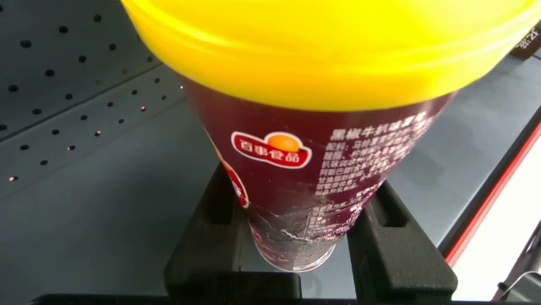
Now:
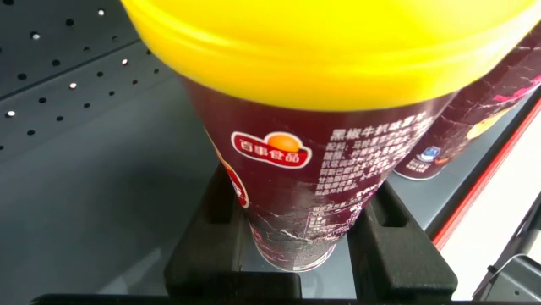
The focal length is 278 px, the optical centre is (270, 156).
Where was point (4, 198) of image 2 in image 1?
[18, 228]
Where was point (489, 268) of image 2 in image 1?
[500, 285]
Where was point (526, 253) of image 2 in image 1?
[536, 270]
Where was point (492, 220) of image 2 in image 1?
[500, 236]
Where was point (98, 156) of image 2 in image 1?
[108, 184]
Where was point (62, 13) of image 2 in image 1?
[76, 51]
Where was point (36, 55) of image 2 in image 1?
[51, 91]
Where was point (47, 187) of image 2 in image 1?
[59, 216]
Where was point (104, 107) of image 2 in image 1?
[114, 134]
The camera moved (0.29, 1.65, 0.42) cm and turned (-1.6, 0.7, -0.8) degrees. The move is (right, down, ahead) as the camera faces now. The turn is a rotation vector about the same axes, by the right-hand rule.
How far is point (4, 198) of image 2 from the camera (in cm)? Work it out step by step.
Match in image 1: (18, 228)
Lens distortion: small
With the camera's turn undone = (18, 228) rotated by (1.6, -0.7, 0.8) degrees = (13, 217)
Parallax in y = 217 - 198 = 19 px
Pixels from centre = 217 - 156 = 61 px
Depth = (focal length * move down - pixels from centre * move ahead) / parallax = (278 * 1.65 - 61 * 0.42) / 19 = (458.7 - 25.62) / 19 = 433.08 / 19 = 22.8 cm
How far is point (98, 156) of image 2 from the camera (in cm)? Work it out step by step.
Match in image 1: (108, 184)
Lens distortion: small
With the camera's turn undone = (108, 184) rotated by (1.6, -0.7, 0.8) degrees = (103, 174)
Parallax in y = 174 - 156 = 18 px
Pixels from centre = 174 - 156 = 18 px
Depth = (focal length * move down - pixels from centre * move ahead) / parallax = (278 * 1.65 - 18 * 0.42) / 18 = (458.7 - 7.56) / 18 = 451.14 / 18 = 25.1 cm
